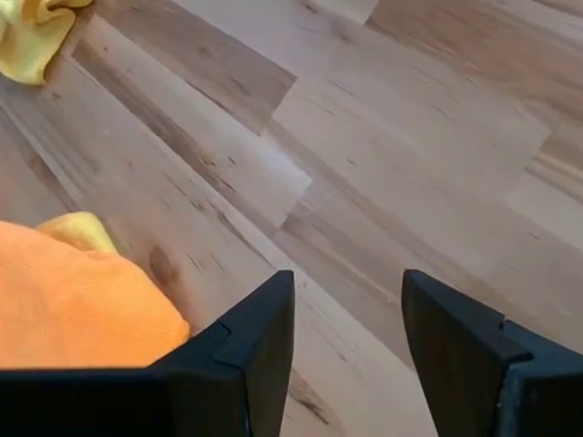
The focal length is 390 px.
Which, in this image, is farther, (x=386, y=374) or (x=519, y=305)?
(x=386, y=374)

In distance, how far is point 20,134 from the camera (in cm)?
39.1

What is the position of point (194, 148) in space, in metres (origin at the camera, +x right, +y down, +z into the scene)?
(-0.066, -0.048, 0.277)

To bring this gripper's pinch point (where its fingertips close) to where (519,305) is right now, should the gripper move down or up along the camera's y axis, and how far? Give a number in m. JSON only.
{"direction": "down", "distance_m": 0.019}

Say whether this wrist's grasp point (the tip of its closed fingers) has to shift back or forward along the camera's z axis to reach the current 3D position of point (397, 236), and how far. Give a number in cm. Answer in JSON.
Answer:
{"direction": "forward", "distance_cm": 9.1}

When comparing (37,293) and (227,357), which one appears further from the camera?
(37,293)

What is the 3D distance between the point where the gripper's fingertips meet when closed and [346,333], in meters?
0.105

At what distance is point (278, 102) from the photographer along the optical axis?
0.248m

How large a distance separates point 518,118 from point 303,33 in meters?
0.139

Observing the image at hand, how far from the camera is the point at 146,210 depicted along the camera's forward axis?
0.291 metres

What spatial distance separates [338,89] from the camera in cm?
22.9

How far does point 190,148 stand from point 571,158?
22.6cm

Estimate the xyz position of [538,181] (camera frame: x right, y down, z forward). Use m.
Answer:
(0.112, -0.017, 0.171)

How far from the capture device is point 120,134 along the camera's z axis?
319 mm

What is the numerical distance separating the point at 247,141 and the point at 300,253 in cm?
8.3

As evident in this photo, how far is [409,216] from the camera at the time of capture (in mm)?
197

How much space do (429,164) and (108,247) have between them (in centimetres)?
22.8

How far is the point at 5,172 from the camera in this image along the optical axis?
1.292ft

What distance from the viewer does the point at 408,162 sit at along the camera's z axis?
0.662 ft

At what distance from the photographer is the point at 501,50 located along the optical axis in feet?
0.613

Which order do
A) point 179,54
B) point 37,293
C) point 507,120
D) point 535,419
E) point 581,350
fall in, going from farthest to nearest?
point 179,54, point 37,293, point 507,120, point 581,350, point 535,419

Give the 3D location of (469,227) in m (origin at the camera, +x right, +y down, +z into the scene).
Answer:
(0.085, 0.004, 0.183)

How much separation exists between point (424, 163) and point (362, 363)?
107 mm

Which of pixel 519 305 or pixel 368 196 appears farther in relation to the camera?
pixel 368 196

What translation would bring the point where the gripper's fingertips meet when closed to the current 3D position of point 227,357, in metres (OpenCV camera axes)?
(-0.027, 0.003, -0.047)

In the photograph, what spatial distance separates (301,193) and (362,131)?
0.049 metres

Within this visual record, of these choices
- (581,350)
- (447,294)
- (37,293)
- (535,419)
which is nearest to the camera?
(535,419)
